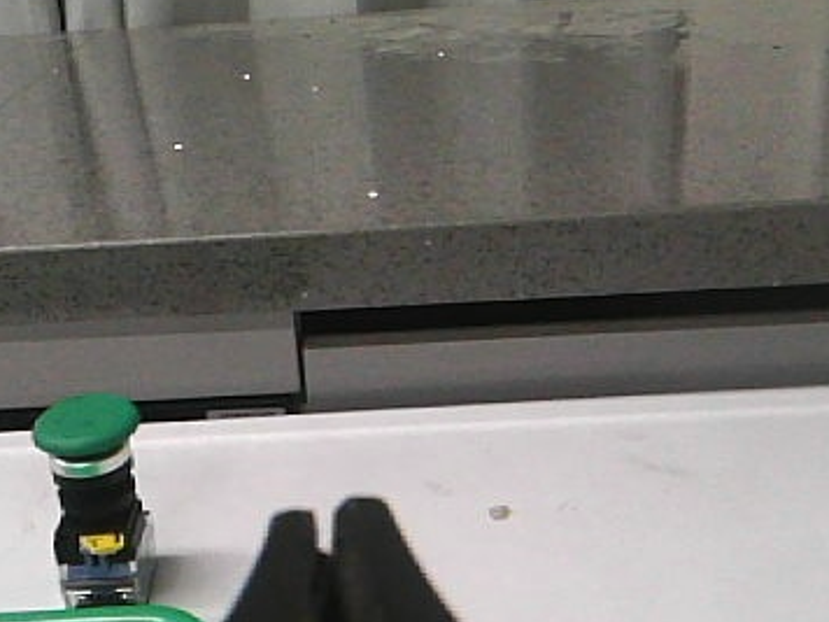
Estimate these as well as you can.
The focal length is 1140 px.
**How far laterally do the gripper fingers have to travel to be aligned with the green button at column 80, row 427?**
90 mm to the left to line up with the green button at column 80, row 427.

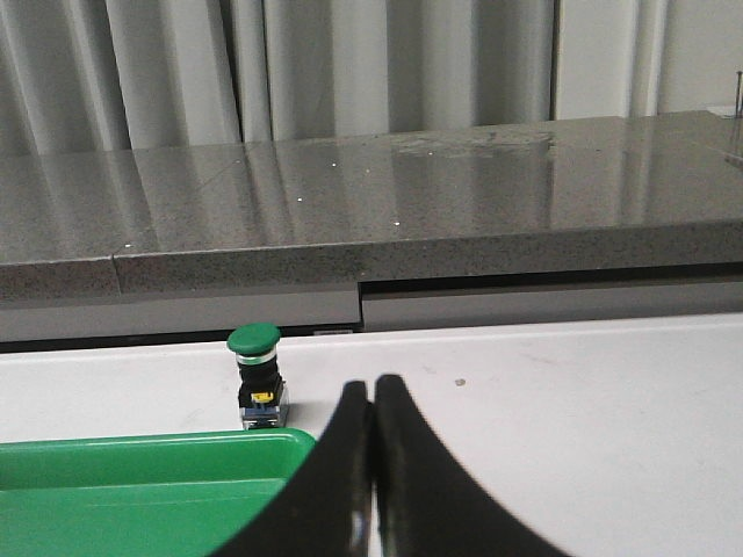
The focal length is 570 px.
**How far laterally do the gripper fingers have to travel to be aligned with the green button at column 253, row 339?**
87 mm to the left to line up with the green button at column 253, row 339.

